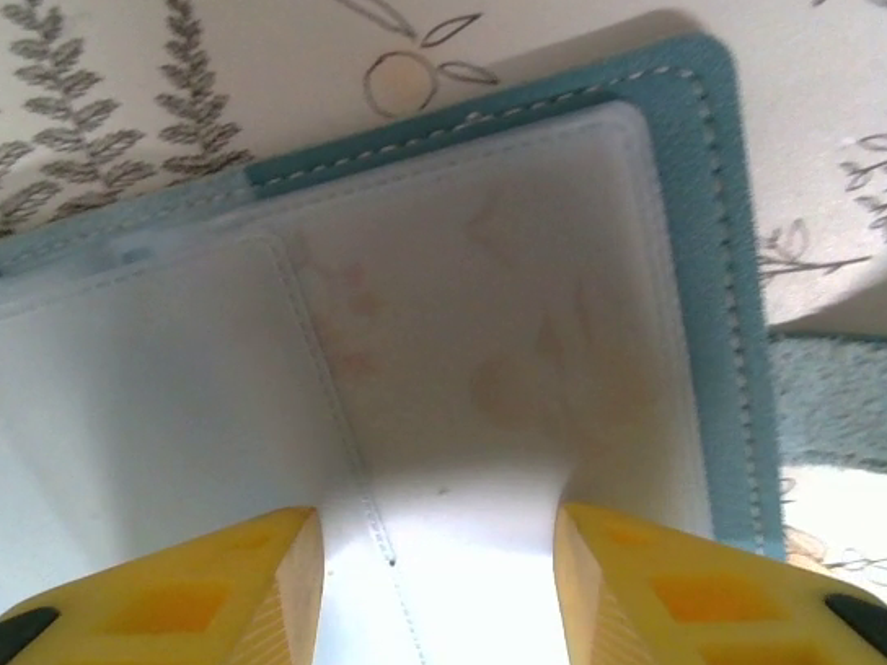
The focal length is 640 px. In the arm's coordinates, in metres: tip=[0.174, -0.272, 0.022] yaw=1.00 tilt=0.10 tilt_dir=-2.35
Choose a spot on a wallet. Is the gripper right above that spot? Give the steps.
Wallet: at (447, 323)
Where the gripper would land: (440, 515)
Error right in the picture: about 0.001 m
Error up in the picture: about 0.032 m
Picture right, in the arm's axes = (cos(yaw), sin(yaw)) = (cos(1.00), sin(1.00)) = (0.540, 0.841)
Picture up, in the arm's axes = (-sin(yaw), cos(yaw)) = (-0.841, 0.540)
Move = error right * picture right + error up * picture up = 0.001 * (0.540, 0.841) + 0.032 * (-0.841, 0.540) = (-0.026, 0.018) m
Goal = tip + move = (0.174, -0.272) + (-0.026, 0.018) = (0.148, -0.254) m
Length of the move = sqrt((-0.026)^2 + 0.018^2) = 0.032 m
Lined up (within 0.02 m)? 0.032 >= 0.02, so no
